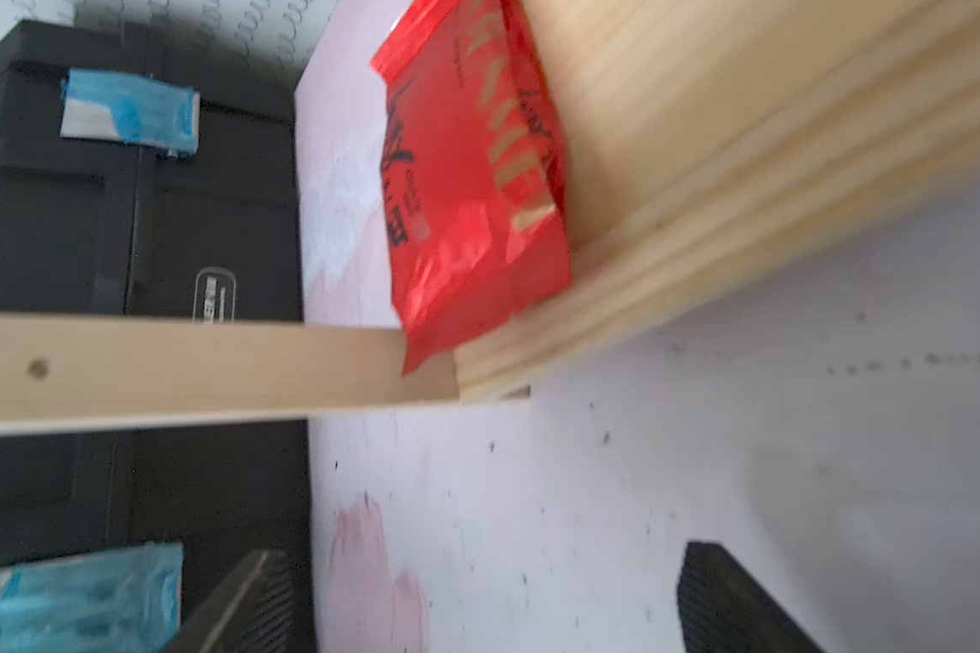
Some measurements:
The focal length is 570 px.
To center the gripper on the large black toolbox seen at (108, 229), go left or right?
That's left.
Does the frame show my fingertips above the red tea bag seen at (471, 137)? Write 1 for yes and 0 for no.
0.
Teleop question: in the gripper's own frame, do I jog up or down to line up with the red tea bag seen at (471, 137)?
In the gripper frame, the vertical direction toward the red tea bag seen at (471, 137) is up.
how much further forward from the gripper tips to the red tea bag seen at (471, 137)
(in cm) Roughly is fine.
6 cm from the fingertips.
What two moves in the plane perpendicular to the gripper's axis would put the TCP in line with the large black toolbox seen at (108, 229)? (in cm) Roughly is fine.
The gripper should go 21 cm to the left and 4 cm down.
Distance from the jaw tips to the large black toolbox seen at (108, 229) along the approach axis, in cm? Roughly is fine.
About 22 cm along the axis.
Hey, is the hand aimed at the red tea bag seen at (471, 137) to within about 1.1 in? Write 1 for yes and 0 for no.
0
